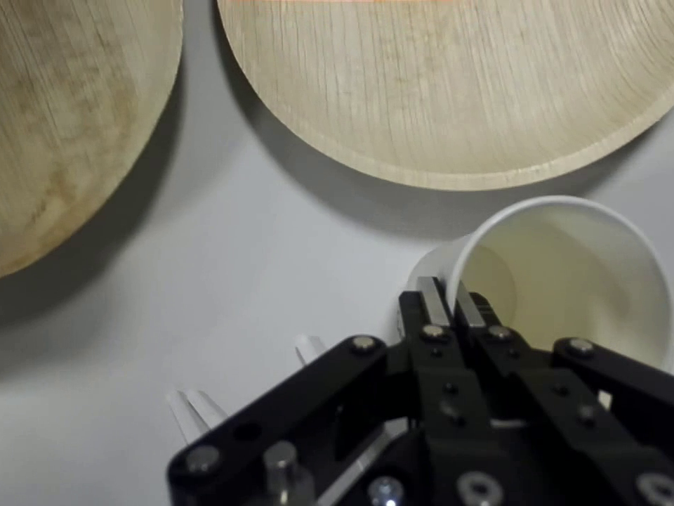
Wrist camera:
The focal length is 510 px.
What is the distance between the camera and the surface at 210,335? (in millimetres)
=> 275 millimetres
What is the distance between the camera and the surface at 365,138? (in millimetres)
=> 252 millimetres
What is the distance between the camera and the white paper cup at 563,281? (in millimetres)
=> 217 millimetres
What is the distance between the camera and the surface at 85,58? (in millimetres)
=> 277 millimetres
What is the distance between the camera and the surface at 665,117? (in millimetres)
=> 258 millimetres
